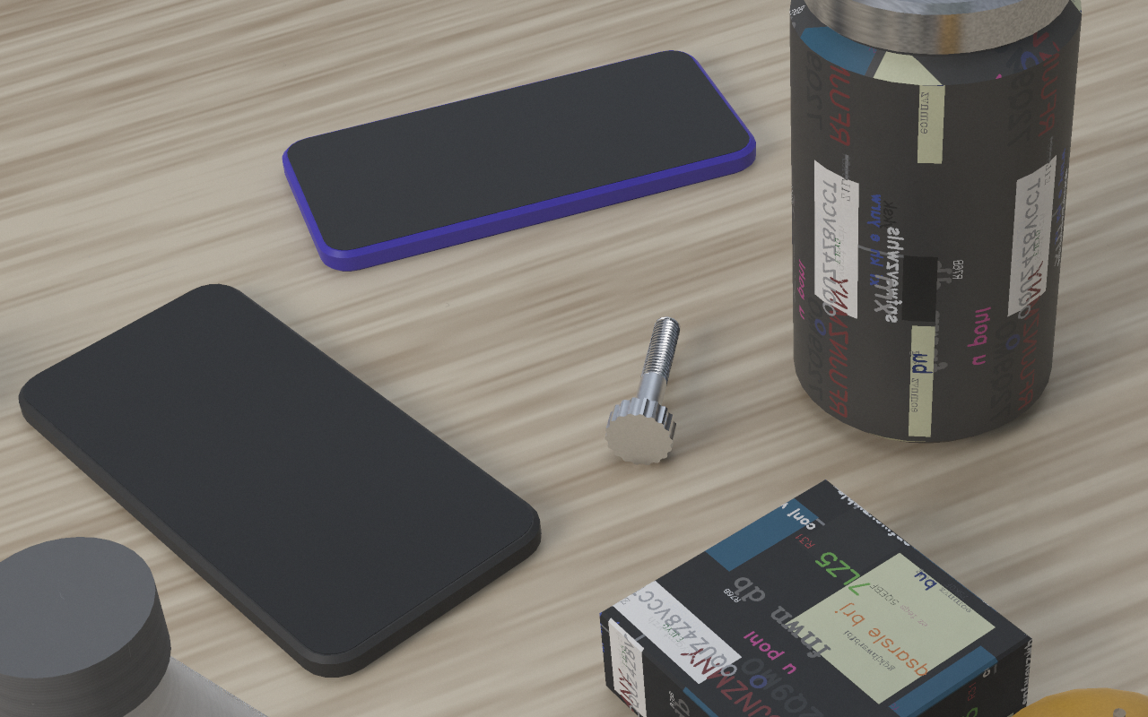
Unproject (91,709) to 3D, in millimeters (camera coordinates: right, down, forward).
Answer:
(-73, 53, 336)

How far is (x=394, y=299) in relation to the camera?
69.1 cm

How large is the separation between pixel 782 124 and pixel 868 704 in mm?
285

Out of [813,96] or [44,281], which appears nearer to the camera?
[813,96]

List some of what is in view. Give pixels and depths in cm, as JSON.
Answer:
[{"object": "box", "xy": [813, 627], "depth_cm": 53.4}, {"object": "bolt", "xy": [645, 413], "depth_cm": 61.3}]

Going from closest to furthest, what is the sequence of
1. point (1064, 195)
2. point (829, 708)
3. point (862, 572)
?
1. point (829, 708)
2. point (862, 572)
3. point (1064, 195)

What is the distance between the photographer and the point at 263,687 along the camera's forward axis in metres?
0.569

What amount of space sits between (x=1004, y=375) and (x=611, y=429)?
0.357ft

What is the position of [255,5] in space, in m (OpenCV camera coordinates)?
(-0.120, -0.133, 0.836)

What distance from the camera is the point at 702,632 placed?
1.756ft

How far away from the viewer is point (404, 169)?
0.731 meters

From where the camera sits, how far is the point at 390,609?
0.576m

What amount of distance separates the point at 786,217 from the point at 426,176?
118 mm

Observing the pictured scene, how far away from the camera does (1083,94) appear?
29.56 inches

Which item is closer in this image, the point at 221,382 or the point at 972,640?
the point at 972,640

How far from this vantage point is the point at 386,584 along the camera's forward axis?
583 mm

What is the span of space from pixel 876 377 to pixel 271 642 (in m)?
0.177

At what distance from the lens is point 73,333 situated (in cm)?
68.9
